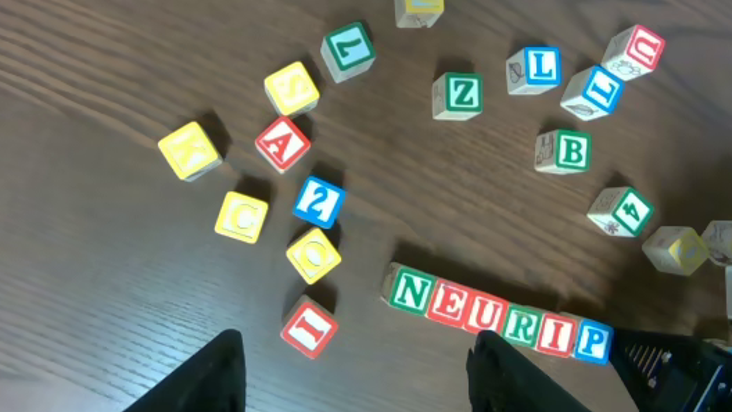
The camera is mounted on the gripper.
The blue-lettered cube at (534, 67): how far in front of the fingers, along the direction the hand points in centimetres? Roughly is fine. Leave out the unit.
29
To center the gripper on the yellow cube at (312, 254), go left or right?
left
Looking down the gripper's axis, how far ahead of the tips is the yellow cube at (312, 254) in centimetres? Roughly is fine. Leave out the unit.
20
I need to center on the blue-lettered cube at (534, 67). Shift left or right?
right
Seen from my wrist camera, is the blue-lettered cube at (534, 67) above or below my line, and how far in centimetres? Roughly is fine.
up 1
